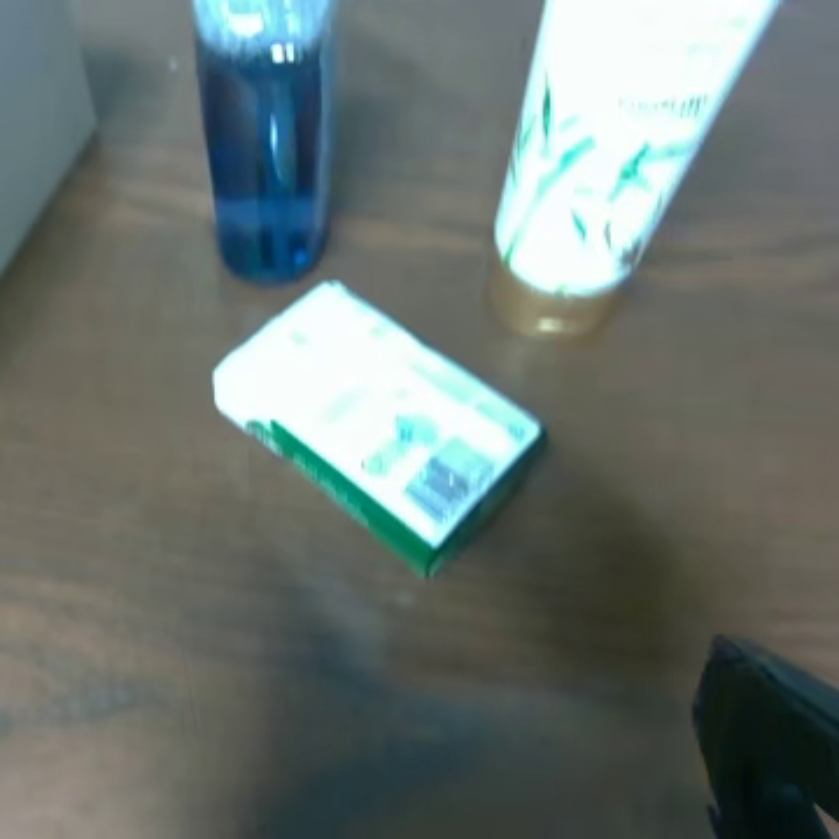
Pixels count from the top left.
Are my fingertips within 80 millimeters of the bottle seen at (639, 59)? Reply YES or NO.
NO
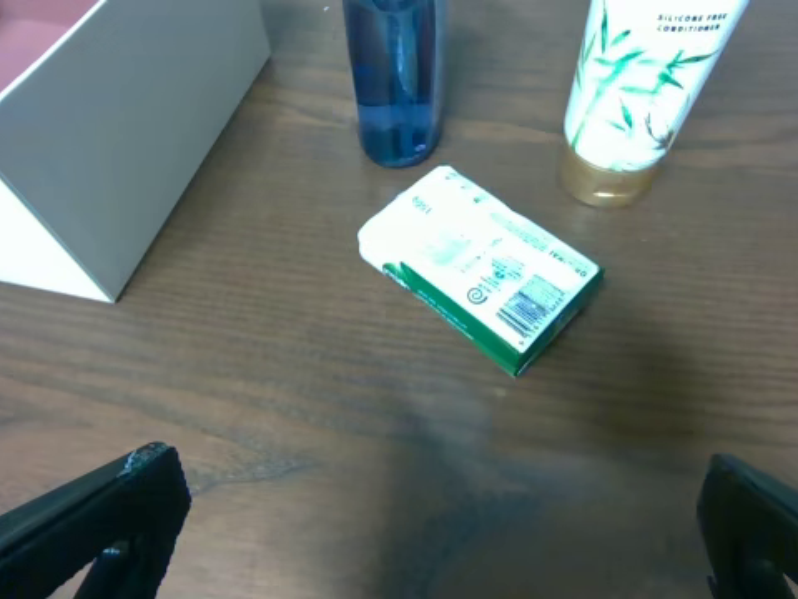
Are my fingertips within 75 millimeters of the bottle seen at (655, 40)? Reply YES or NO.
NO
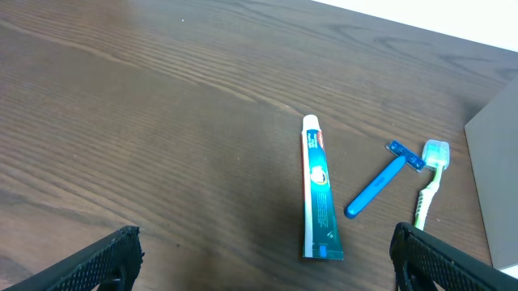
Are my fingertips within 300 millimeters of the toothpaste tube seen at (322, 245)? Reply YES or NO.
YES
